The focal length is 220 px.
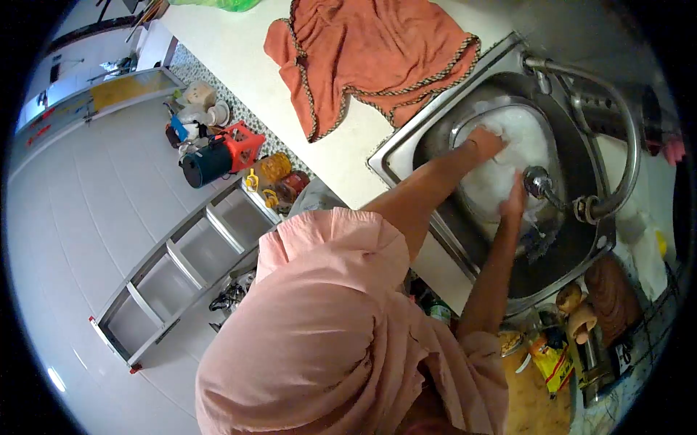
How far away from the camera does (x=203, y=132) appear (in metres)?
1.259

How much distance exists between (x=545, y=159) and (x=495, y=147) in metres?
0.134

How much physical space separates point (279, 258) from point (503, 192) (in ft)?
1.564

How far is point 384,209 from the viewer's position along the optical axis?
9.76 inches

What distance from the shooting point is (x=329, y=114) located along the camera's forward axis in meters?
0.370

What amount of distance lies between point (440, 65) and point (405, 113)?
10.2 cm

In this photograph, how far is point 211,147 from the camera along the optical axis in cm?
106.1

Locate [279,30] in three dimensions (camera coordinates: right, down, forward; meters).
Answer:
(-0.132, -0.342, 0.302)

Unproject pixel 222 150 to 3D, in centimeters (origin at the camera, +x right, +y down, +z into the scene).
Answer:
(-74.4, -35.6, 112.5)

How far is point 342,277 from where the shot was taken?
0.440 ft

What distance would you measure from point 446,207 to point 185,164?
1312 mm

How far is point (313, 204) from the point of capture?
585 millimetres

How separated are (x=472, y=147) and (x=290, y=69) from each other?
0.374 metres

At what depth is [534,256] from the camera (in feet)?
1.558

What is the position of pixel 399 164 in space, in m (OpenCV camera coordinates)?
(0.088, -0.085, 0.389)

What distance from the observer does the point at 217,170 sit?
3.645 feet

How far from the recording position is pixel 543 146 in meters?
0.344
